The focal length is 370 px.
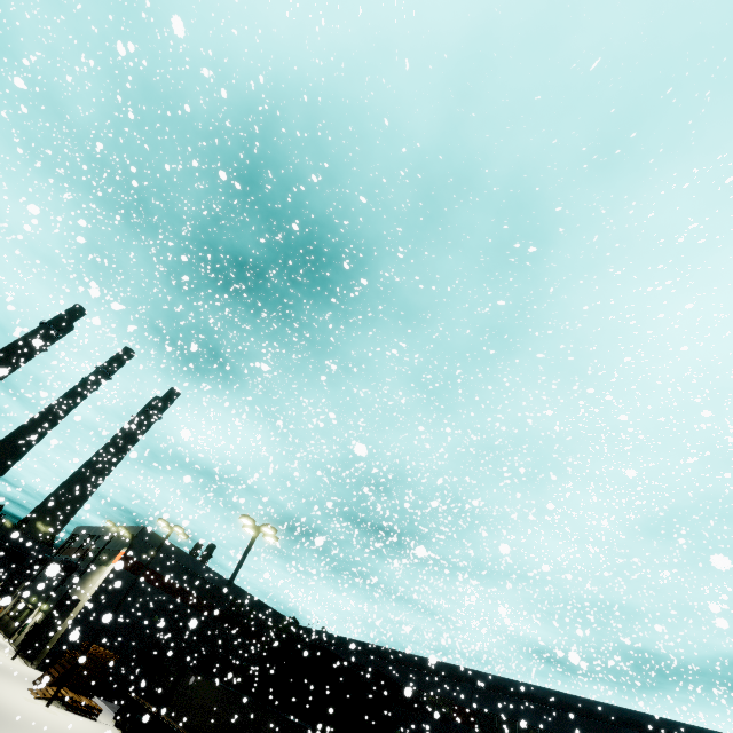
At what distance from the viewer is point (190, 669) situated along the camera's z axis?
26.9 meters

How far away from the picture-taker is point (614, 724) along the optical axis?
2308 centimetres

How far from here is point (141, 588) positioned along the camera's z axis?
32812 mm

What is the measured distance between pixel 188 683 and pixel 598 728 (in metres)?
27.7

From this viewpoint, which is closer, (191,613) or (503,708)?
(503,708)

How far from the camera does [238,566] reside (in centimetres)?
1811

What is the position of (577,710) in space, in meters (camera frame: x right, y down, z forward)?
(14.11, 22.98, 24.47)

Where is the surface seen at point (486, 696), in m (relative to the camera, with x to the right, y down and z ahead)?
(9.16, 25.29, 28.05)

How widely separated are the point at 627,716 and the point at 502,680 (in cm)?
806

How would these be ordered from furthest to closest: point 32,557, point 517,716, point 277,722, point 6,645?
point 32,557
point 6,645
point 517,716
point 277,722

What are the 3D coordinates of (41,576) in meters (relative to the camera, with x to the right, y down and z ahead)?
(-37.38, 24.19, 42.19)

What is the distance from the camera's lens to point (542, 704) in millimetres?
25750

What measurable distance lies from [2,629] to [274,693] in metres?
32.0

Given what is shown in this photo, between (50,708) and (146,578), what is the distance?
46.9 feet

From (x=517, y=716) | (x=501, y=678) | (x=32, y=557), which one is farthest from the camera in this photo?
(x=32, y=557)

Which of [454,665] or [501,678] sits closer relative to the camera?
[501,678]

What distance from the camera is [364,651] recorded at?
36062 mm

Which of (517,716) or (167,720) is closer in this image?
(167,720)

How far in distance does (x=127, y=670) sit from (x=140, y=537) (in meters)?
10.2

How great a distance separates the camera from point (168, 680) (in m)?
27.4

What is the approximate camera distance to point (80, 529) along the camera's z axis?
4575cm

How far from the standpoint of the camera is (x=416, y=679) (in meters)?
31.8

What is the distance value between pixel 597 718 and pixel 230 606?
106ft
